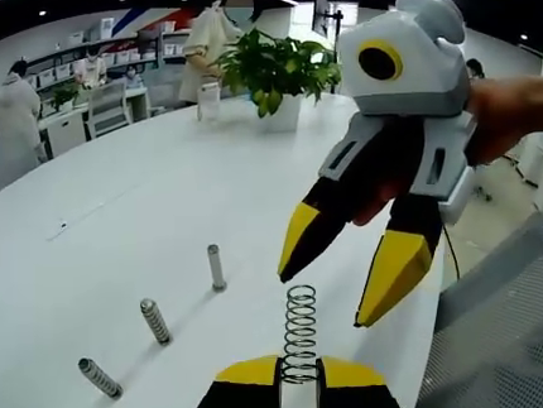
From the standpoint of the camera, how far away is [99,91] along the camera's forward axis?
7.368ft

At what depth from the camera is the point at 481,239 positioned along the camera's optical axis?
5.476 ft

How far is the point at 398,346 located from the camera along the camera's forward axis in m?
0.215

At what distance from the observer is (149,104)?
213.3 cm

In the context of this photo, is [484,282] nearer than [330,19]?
Yes

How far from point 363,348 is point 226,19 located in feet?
5.401

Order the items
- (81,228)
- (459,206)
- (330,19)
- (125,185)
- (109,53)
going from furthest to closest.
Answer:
(109,53) > (330,19) > (125,185) > (81,228) > (459,206)

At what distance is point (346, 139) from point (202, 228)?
275mm

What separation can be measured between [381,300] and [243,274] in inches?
8.79

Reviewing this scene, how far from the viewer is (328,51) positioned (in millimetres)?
665

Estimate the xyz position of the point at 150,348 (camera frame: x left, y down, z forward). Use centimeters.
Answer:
(12.4, 13.6, 21.7)

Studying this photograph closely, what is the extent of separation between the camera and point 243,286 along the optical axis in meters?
0.293

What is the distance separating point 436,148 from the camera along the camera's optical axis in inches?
4.93

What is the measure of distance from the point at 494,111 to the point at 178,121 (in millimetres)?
1043

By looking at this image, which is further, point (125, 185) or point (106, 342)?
point (125, 185)

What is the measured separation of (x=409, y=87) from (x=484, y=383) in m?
0.285

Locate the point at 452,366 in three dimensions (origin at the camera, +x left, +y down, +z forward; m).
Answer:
(-0.197, 0.176, 0.202)

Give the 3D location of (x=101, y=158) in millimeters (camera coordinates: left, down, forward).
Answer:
(519, -151, 688)

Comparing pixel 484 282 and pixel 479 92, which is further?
pixel 484 282

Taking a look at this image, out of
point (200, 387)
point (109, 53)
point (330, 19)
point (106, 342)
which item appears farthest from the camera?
point (109, 53)

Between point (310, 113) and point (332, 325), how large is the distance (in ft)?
3.424

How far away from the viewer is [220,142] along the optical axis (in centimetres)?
74.4

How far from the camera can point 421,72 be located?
11.6cm
